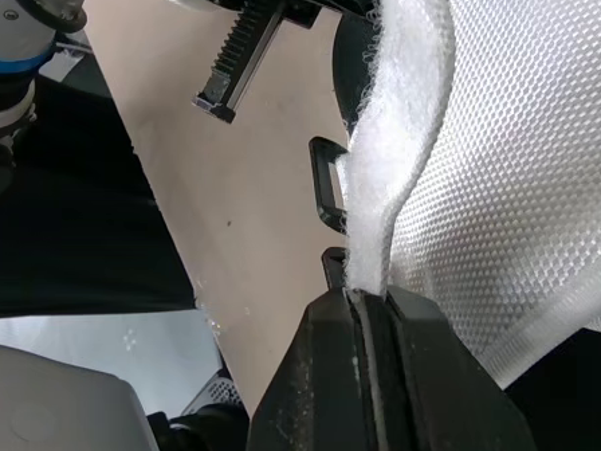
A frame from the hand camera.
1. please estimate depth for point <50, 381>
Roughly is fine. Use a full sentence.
In this image, the depth of point <50, 381> is roughly 10 inches.
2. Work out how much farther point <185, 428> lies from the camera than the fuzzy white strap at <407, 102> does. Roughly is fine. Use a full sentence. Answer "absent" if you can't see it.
The camera's distance to point <185, 428> is greater than its distance to the fuzzy white strap at <407, 102> by 10 inches.
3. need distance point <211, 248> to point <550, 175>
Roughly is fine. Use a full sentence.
In the real scene, point <211, 248> and point <550, 175> are separated by 7 inches, point to point.
